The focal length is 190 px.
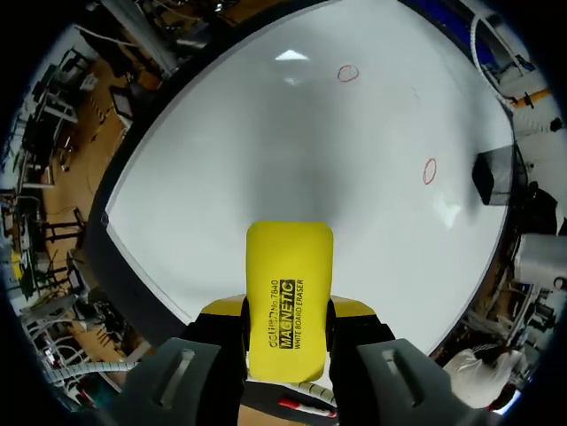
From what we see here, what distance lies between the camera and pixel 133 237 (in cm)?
18.6

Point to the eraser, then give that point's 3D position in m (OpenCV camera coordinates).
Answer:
[289,284], at (0.001, 0.033, 0.087)

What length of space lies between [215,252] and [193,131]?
14.1 cm

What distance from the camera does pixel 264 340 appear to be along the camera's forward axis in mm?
82

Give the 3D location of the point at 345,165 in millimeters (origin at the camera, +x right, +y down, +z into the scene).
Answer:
(61, -54, 186)

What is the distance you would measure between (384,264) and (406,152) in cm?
13.9

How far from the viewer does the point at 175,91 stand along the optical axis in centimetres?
17.9

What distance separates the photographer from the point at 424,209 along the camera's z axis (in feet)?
0.620

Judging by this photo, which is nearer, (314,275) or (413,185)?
(314,275)

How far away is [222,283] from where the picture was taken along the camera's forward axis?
19.0cm

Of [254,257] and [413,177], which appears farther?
[413,177]

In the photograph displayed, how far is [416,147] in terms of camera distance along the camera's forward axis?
0.185 meters

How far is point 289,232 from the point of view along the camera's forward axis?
9.3 cm

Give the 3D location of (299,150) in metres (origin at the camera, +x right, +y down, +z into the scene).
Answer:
(0.012, -0.069, 0.185)

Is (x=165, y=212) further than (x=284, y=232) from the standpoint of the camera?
Yes

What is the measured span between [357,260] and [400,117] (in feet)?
0.618

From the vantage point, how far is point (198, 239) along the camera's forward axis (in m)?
0.188

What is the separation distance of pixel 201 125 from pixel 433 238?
0.322 meters
